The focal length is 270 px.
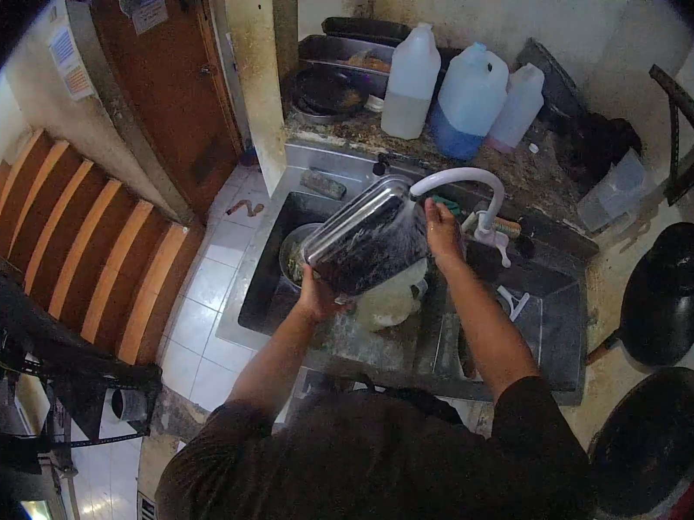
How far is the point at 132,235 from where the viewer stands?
3.913 feet

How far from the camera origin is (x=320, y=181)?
30.09 inches

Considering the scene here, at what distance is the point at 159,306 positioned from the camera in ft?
4.325

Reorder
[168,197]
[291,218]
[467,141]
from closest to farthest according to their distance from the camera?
[467,141], [291,218], [168,197]

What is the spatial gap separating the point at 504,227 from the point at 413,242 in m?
0.427

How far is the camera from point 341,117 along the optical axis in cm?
68.0

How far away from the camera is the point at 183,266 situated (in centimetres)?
149.3

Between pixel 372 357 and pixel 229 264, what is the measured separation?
1205mm

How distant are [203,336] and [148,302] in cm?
41.7

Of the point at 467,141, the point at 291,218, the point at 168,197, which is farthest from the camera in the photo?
the point at 168,197

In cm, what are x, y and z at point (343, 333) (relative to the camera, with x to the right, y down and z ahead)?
(-1.4, 23.9, 84.5)

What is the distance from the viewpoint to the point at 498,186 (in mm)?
427

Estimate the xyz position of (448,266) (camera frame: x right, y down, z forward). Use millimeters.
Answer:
(178, 11, 445)

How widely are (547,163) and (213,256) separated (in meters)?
1.863

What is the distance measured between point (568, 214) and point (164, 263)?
6.580 ft

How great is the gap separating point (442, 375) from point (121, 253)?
5.604ft

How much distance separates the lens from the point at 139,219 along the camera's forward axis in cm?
123.8

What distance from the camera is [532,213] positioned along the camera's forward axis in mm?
694

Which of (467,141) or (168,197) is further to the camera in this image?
(168,197)

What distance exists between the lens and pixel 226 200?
5.576 feet

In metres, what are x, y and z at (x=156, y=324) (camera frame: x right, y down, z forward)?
(-1.185, 0.383, 1.304)
